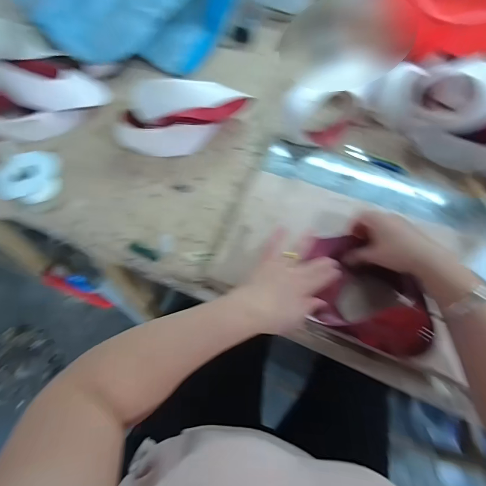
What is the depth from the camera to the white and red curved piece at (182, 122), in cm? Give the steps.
Opposite edges: (128, 97), (243, 108)
Actual size across the view ≈ 21.4 cm
Apparent size = √((243 - 128)² + (108 - 97)²) = 116 px
Focal length ≈ 310 px
Depth = focal length × actual size / apparent size = 310 × 21.4 / 116 = 57.2 cm
